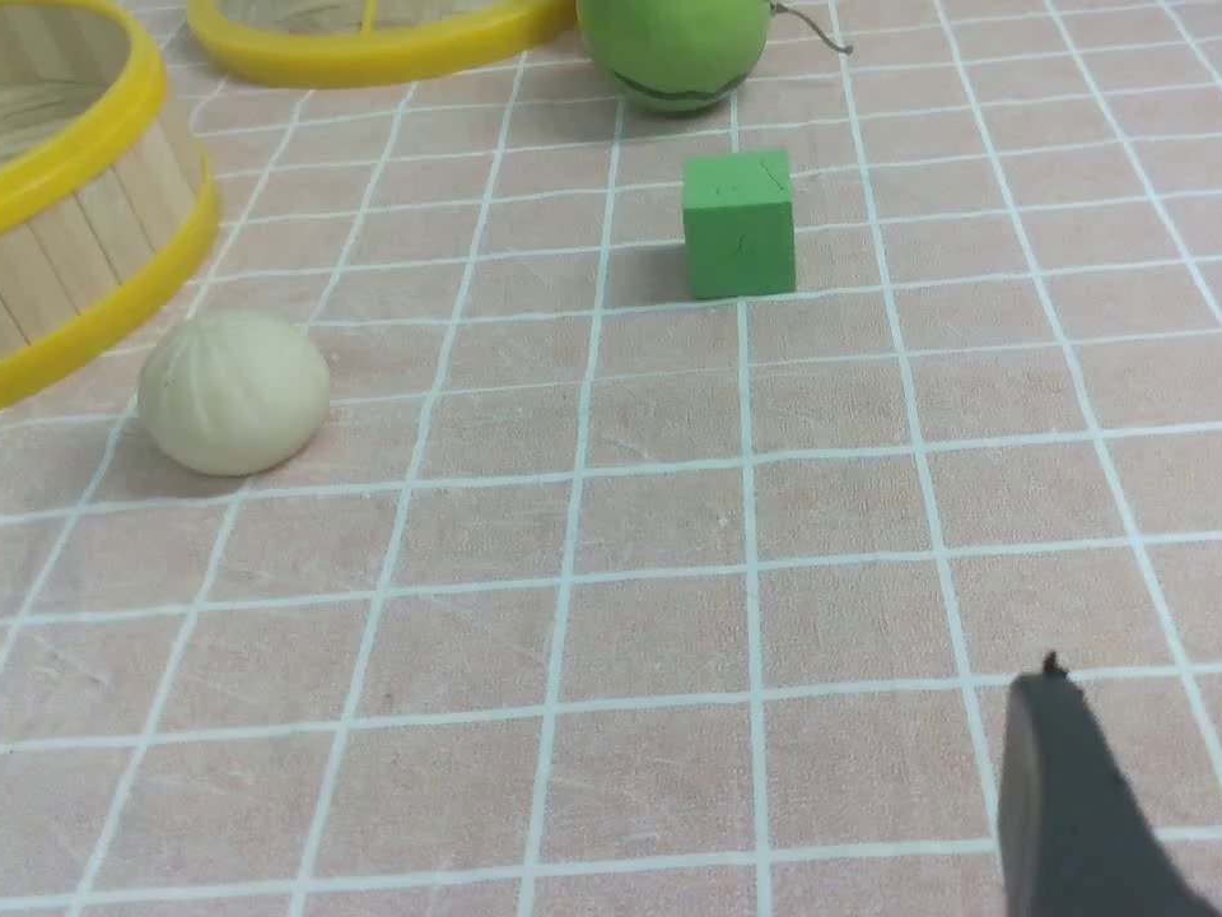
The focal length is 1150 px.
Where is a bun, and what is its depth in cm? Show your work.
Pixel: (232, 391)
Edge pixels: (234, 310), (234, 476)
Size in pixels = 476 - 310 = 166 px
Actual size ≈ 4.8 cm
Depth = focal length * actual size / size in pixels = 1150 * 4.8 / 166 = 33.3 cm
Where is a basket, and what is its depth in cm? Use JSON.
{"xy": [36, 266], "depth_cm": 36.5}
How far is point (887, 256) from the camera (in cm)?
39.0
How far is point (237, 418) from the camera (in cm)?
32.2
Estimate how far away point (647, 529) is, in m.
0.309
